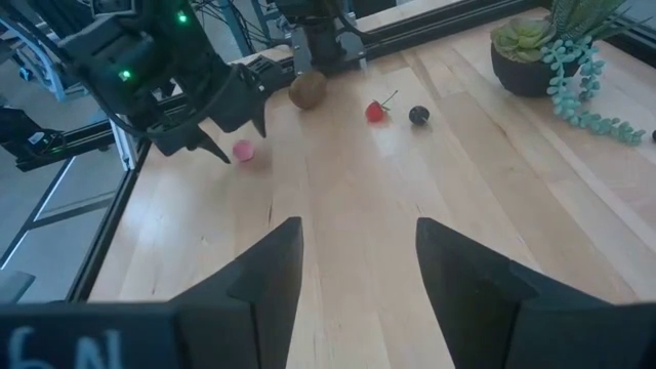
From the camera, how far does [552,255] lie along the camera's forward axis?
0.27 m

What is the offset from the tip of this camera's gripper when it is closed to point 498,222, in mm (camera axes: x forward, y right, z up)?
(193, 146, -17)

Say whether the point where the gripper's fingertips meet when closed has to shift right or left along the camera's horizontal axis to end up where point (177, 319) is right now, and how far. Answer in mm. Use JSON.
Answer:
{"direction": "left", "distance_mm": 27}

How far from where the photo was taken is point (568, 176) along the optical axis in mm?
314

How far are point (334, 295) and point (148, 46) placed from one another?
11.39 inches

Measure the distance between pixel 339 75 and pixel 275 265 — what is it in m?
0.53

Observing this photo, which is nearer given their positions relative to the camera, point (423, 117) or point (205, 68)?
point (205, 68)

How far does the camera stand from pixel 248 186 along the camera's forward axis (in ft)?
1.42

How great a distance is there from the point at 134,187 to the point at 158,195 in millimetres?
61

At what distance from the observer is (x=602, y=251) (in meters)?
0.26

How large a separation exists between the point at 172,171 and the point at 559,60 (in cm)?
51.2

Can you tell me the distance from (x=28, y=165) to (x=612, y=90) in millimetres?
918

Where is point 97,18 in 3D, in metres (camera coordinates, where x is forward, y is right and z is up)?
(0.296, -0.205, 0.148)

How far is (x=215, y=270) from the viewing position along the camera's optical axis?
0.35 metres

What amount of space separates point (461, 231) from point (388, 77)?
29.5 centimetres

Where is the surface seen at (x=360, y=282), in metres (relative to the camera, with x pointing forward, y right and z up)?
(0.299, 0.030, -0.088)

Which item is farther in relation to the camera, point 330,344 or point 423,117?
point 423,117

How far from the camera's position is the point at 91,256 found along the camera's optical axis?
0.41m

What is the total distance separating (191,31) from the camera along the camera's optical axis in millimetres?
331

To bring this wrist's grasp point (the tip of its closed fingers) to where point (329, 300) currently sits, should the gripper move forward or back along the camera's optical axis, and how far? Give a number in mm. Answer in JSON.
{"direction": "forward", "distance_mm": 187}

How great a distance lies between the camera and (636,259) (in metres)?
0.25

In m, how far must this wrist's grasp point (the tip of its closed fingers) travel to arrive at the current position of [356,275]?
0.21

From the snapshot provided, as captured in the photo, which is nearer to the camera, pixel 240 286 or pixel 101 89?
pixel 240 286

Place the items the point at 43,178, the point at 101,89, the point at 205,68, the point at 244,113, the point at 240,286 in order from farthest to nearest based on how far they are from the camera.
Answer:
the point at 43,178, the point at 244,113, the point at 205,68, the point at 101,89, the point at 240,286

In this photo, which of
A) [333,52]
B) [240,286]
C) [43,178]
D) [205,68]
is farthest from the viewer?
[43,178]

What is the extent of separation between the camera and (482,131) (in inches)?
15.15

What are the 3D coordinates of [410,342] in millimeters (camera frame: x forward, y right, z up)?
(255, 64, -122)
